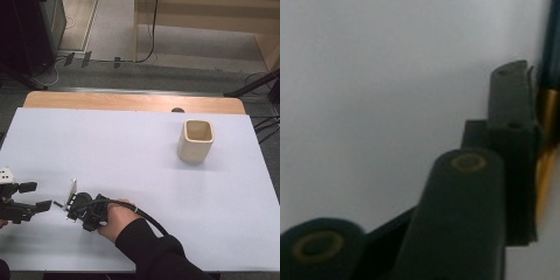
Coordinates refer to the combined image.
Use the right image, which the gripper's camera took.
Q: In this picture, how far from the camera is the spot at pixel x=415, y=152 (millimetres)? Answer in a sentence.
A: From where the picture was taken, the spot at pixel x=415, y=152 is about 110 millimetres away.
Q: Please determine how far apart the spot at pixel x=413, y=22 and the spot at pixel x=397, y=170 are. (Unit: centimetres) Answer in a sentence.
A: Measured in 3D, the distance from the spot at pixel x=413, y=22 to the spot at pixel x=397, y=170 is 3.7 centimetres.
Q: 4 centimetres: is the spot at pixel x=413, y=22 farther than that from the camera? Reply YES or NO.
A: YES
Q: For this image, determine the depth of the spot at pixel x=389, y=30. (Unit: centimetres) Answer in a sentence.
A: The estimated depth of the spot at pixel x=389, y=30 from the camera is 10.7 centimetres.
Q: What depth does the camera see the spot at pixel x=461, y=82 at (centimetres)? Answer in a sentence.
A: Seen from the camera, the spot at pixel x=461, y=82 lies at a depth of 10.4 centimetres.
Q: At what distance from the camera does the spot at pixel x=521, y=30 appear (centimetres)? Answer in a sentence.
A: Seen from the camera, the spot at pixel x=521, y=30 lies at a depth of 9.9 centimetres.
